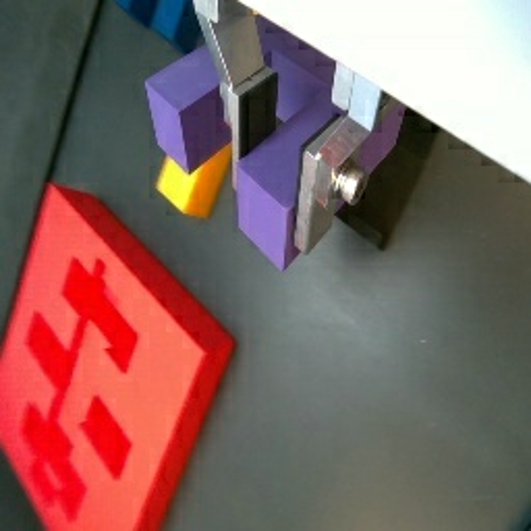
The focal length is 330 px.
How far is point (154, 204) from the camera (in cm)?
35.0
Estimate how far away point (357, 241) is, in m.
0.261
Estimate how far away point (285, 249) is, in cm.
14.8
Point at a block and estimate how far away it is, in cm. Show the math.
Pixel: (193, 193)
Endpoints: (165, 166), (220, 184)
Apparent size = √((220 - 165)² + (184 - 166)²) = 58 px
Physical size ≈ 5.1 cm
Depth = focal length · physical size / apparent size = 330 · 5.1 / 58 = 29.0 cm
